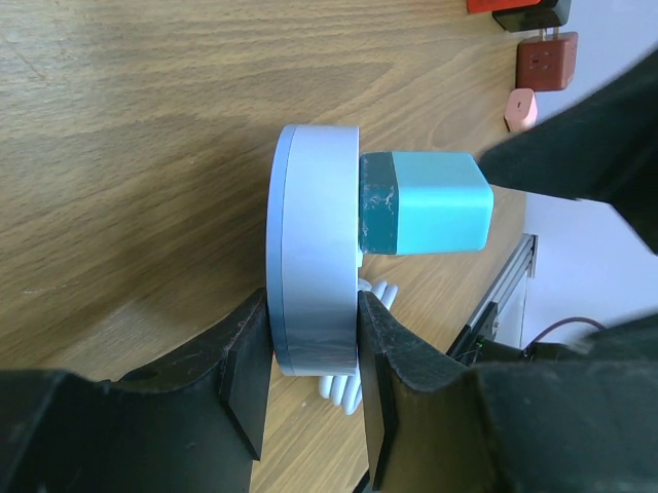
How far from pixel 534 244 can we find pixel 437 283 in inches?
16.96

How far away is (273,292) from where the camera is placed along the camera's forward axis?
120 mm

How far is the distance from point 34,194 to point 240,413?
94 mm

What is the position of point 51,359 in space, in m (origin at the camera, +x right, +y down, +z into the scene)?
(-0.094, 0.036, 0.133)

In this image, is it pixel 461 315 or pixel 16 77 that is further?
pixel 461 315

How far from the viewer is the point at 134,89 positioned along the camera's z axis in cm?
13.9

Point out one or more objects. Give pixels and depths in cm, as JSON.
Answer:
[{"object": "round white socket", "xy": [314, 184], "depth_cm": 12.1}]

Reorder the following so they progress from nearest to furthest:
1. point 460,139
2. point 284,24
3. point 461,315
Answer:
point 284,24, point 460,139, point 461,315

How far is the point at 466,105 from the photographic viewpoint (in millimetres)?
382

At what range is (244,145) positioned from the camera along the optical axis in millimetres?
181

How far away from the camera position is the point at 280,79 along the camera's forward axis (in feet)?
0.627

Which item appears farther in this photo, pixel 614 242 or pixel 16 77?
pixel 614 242

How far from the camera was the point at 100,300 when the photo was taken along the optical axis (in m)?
0.142

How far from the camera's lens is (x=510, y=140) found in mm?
167

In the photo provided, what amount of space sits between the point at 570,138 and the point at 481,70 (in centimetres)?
27.5

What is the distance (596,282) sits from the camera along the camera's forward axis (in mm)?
708

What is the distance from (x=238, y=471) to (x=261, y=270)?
0.123 metres

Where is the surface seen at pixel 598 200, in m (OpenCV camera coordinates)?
(0.129, -0.025, 0.193)
